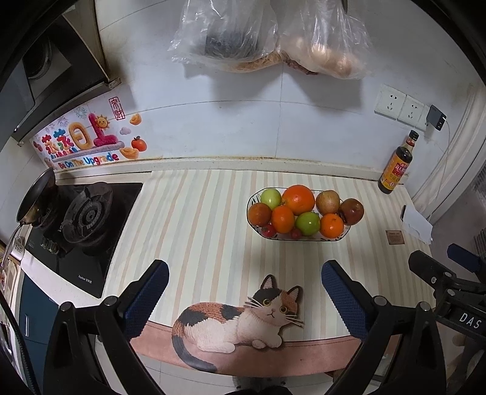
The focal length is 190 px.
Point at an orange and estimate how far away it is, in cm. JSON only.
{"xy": [297, 198], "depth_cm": 40.9}
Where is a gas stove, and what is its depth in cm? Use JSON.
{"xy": [95, 221], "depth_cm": 43.7}
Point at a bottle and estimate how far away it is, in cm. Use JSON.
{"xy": [383, 183], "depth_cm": 48.5}
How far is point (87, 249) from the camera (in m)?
0.402
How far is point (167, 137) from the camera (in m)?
0.491
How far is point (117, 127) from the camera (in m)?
0.448
